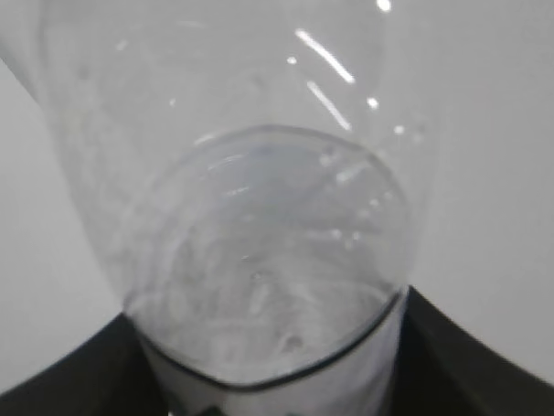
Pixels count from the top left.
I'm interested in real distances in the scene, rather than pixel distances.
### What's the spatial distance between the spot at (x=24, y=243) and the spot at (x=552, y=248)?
0.449 m

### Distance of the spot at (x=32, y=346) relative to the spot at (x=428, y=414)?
0.325 m

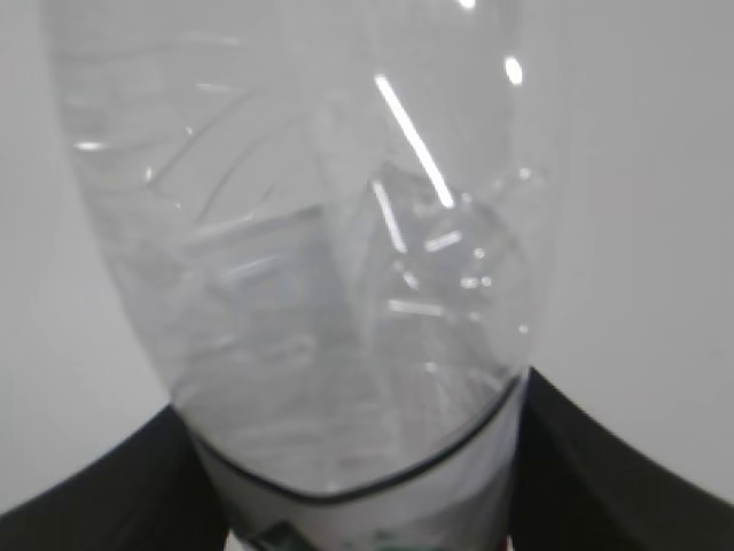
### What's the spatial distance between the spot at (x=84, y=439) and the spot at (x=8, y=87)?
0.197 m

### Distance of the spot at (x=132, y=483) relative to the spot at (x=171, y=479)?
0.005 m

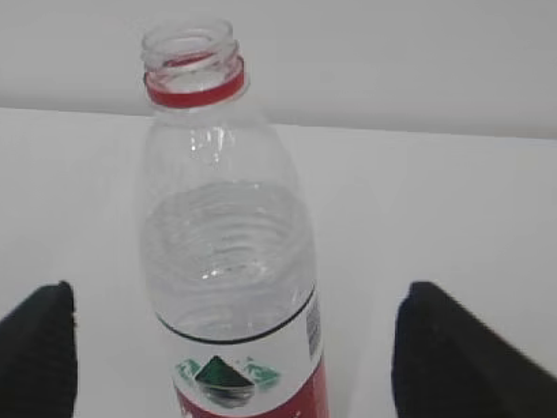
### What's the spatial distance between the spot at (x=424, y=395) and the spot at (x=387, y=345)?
0.287 m

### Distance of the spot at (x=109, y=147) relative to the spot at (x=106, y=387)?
0.267 m

